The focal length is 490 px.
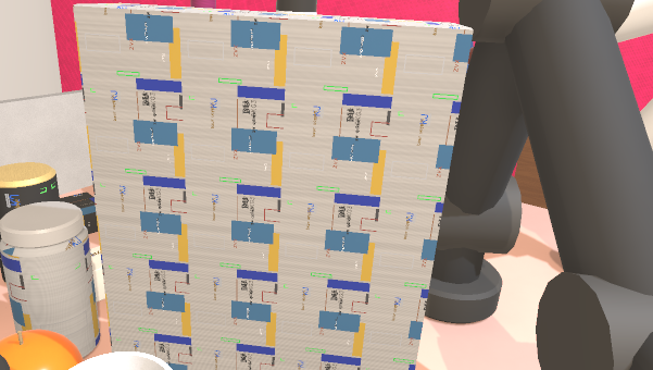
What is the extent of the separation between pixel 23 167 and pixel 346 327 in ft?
1.30

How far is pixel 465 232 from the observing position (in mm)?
484

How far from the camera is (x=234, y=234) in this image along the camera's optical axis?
29.5 centimetres

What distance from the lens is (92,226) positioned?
626mm

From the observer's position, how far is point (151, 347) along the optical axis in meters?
0.33

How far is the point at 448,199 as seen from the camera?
0.48m

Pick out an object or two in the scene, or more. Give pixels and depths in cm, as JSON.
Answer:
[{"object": "jar", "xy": [50, 271], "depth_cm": 36.8}, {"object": "box", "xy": [272, 208], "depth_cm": 28.7}]

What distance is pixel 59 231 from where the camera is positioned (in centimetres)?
36.6

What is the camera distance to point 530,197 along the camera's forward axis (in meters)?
2.61

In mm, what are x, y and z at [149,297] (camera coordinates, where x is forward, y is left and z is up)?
(316, 117, -74)

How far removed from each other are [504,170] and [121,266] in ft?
1.08

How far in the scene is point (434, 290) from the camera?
50.3cm

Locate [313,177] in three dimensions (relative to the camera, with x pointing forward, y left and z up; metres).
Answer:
(0.278, 0.008, 0.004)

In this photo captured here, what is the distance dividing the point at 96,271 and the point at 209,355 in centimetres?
21.8
